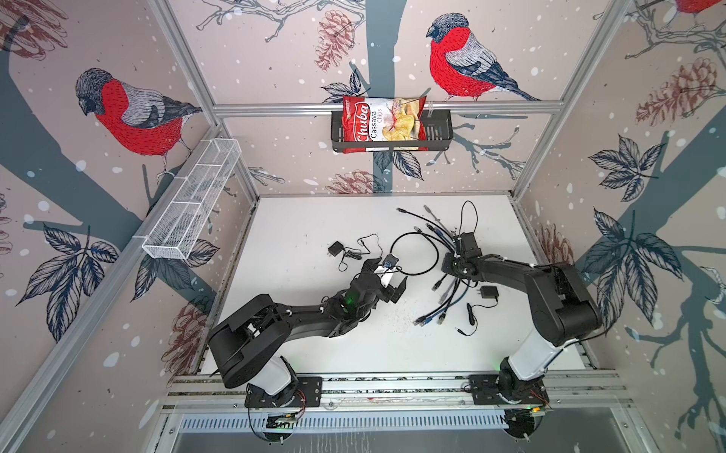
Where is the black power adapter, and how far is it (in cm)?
(335, 248), 104.0 cm
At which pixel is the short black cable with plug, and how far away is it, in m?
(472, 319), 0.865 m
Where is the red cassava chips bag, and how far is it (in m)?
(365, 118), 0.909 m
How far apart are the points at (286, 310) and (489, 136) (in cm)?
99.1
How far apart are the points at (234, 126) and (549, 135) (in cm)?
118.4
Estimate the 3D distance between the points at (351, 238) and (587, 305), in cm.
75.5
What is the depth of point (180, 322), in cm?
80.4
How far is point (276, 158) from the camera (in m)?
1.136
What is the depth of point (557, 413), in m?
0.721
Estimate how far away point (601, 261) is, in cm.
81.5
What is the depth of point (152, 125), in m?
0.732
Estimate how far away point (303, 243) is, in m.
1.086
